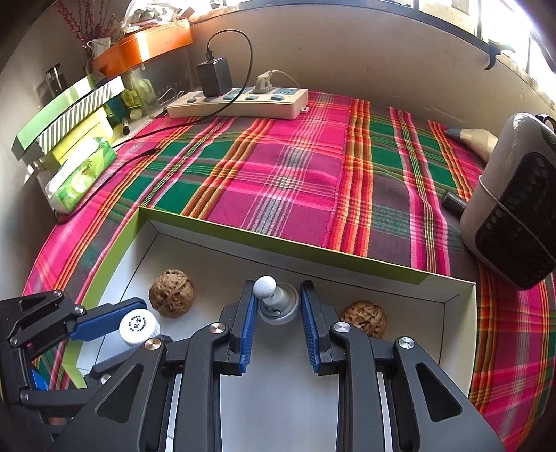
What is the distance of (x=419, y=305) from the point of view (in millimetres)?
113

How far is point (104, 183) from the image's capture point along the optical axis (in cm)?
23.1

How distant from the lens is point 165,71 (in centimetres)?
35.1

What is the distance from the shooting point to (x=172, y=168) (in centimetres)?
22.6

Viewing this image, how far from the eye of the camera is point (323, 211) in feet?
0.550

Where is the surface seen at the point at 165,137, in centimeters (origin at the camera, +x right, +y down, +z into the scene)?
(-17.5, -15.2, 28.3)

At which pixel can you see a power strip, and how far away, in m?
[240, 103], 0.269 m

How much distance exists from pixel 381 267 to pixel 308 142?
0.573 feet

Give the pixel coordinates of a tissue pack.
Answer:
(82,174)

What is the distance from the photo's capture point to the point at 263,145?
0.226 meters

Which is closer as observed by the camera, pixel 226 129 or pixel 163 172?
pixel 163 172

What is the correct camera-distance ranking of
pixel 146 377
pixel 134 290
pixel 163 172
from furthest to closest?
pixel 163 172 > pixel 134 290 > pixel 146 377

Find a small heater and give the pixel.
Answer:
[514,216]

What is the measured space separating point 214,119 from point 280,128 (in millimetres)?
122

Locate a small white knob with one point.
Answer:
(275, 299)

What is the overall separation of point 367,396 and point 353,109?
1.164 feet

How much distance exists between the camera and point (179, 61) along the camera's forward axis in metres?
0.365

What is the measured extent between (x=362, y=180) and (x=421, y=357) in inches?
6.50

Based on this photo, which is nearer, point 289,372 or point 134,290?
point 289,372

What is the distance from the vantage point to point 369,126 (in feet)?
0.821

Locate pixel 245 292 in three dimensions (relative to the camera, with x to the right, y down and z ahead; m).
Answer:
(-0.016, 0.030, 0.104)
